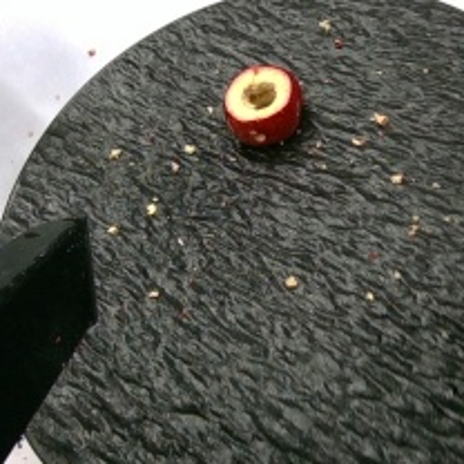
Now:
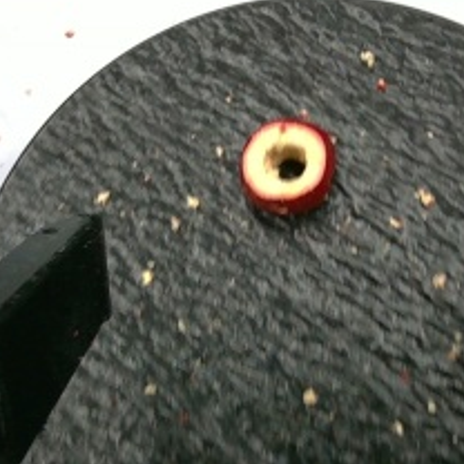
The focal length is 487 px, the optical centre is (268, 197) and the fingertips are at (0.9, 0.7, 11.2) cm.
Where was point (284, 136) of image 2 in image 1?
[257, 76]
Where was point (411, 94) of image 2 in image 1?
[362, 46]
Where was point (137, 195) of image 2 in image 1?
[143, 149]
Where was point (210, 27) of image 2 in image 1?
[200, 20]
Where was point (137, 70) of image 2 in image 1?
[143, 57]
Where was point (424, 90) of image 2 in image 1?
[372, 41]
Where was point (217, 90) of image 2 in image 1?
[207, 66]
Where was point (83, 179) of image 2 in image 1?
[99, 141]
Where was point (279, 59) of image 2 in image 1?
[255, 37]
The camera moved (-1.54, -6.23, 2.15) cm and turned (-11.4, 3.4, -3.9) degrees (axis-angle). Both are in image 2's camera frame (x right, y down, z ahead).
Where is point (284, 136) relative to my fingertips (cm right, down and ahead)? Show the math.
In image 1: (257, 76)
Lens distortion: small
With the camera's turn undone = (257, 76) rotated by (11.4, -3.4, 3.9) degrees = (238, -36)
Disparity in y = -36 - 136 = -172 px
Pixels from centre = -36 - 197 = -233 px
Depth = (focal length * move down - pixels from centre * move ahead) / disparity = (487 * (-6.23) - (-233) * 2.15) / (-172) = (-3034.01 - (-500.95)) / (-172) = -2533.06 / (-172) = 14.7 cm
Right of the camera = (x - centre x) * depth / focal length = (284 - 268) * 14.7 / 487 = 0.5 cm
Down from the camera = (y - centre y) * depth / focal length = (136 - 197) * 14.7 / 487 = -1.8 cm
Offset = (right, down, depth) - fingertips = (0.5, -1.8, 14.7) - (0.9, 0.7, 11.2) = (-0.4, -2.5, 3.5) cm
Between the fingers? no
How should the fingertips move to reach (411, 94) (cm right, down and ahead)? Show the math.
In image 1: (362, 46)
Lens distortion: small
With the camera's turn undone = (362, 46) rotated by (11.4, -3.4, 3.9) degrees = (353, -60)
Disparity in y = -60 - 94 = -154 px
Pixels from centre = -60 - 197 = -257 px
Depth = (focal length * move down - pixels from centre * move ahead) / disparity = (487 * (-6.23) - (-257) * 2.15) / (-154) = (-3034.01 - (-552.55)) / (-154) = -2481.46 / (-154) = 16.1 cm
Right of the camera = (x - centre x) * depth / focal length = (411 - 268) * 16.1 / 487 = 4.7 cm
Down from the camera = (y - centre y) * depth / focal length = (94 - 197) * 16.1 / 487 = -3.4 cm
Offset = (right, down, depth) - fingertips = (4.7, -3.4, 16.1) - (0.9, 0.7, 11.2) = (3.8, -4.1, 4.9) cm
Between the fingers? no
